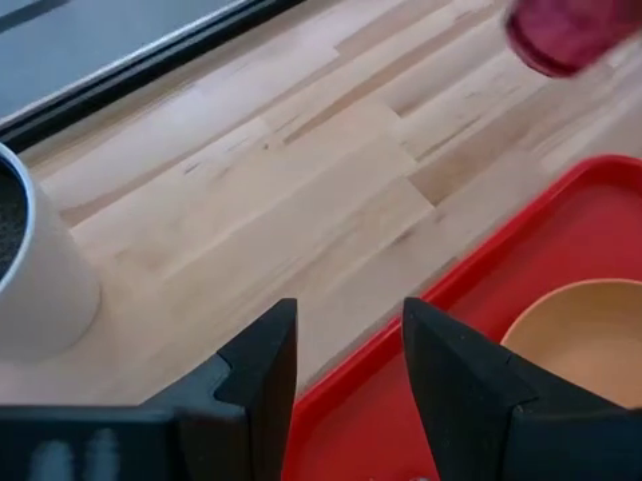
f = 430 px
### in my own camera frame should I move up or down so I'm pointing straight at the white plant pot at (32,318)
Needs to go down.

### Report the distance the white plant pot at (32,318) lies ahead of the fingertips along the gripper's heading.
The white plant pot at (32,318) is 12.6 cm ahead.

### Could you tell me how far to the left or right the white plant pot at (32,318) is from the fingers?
17.8 cm to the left.

